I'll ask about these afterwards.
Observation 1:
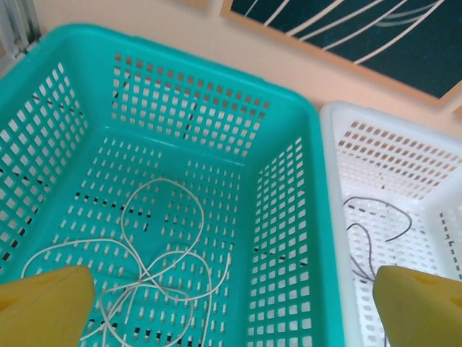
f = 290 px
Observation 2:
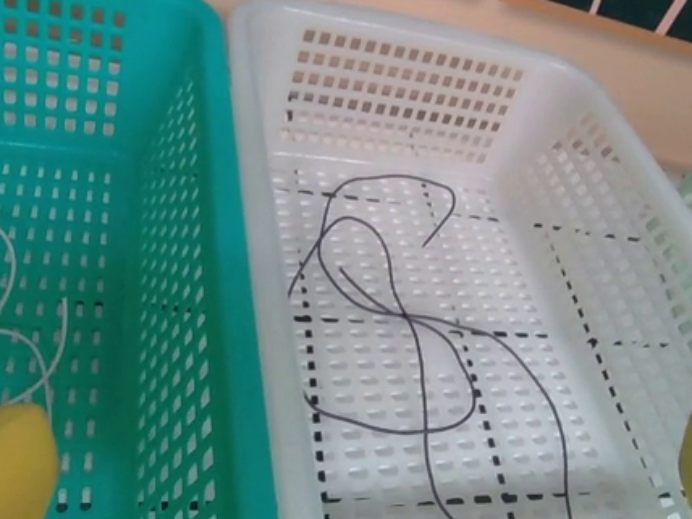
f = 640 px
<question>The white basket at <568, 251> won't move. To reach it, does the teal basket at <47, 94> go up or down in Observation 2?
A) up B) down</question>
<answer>B) down</answer>
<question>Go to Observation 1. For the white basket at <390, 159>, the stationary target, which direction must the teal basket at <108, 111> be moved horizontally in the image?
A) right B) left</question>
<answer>A) right</answer>
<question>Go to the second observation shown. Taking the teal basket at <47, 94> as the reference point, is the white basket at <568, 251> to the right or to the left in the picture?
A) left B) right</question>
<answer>B) right</answer>
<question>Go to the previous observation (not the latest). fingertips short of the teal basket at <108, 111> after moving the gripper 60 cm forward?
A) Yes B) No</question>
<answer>B) No</answer>
